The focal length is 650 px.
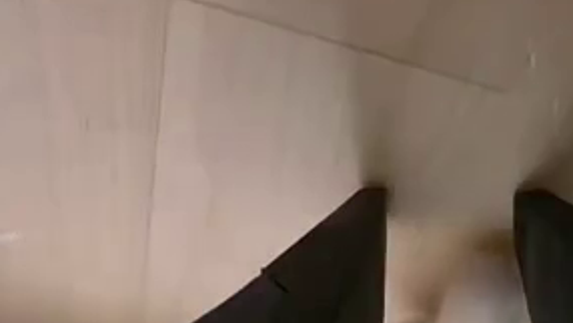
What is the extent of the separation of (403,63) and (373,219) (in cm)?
2.3

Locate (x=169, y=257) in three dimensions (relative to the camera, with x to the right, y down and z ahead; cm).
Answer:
(-2.0, 1.7, 12.2)

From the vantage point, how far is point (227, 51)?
0.084 m

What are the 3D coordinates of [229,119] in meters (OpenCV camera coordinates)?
(-0.008, -0.006, 0.093)

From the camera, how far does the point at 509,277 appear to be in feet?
0.348

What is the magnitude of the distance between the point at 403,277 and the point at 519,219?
26 mm

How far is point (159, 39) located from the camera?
0.085 metres

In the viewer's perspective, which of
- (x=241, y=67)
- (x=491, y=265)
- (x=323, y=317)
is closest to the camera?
(x=323, y=317)

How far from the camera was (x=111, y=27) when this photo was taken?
0.085m

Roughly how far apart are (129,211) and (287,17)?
0.051 m

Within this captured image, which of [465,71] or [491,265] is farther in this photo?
[491,265]

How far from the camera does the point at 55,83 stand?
95 millimetres

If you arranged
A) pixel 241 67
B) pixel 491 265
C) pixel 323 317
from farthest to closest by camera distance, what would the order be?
1. pixel 491 265
2. pixel 241 67
3. pixel 323 317

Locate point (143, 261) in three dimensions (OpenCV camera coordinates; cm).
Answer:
(-2.5, 1.8, 12.5)

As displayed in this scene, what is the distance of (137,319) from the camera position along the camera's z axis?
0.463 feet

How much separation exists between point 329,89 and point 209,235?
41 mm

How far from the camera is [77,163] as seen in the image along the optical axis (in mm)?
107

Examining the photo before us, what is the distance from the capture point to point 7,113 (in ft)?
0.333

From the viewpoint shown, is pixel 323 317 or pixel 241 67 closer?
pixel 323 317

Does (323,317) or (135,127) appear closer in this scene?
(323,317)

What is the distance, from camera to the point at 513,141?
86mm

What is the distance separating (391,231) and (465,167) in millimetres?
19
